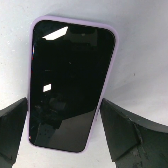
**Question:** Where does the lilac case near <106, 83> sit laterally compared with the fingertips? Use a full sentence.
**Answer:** The TCP must translate sideways to align with the lilac case near <106, 83>, by 42 millimetres right.

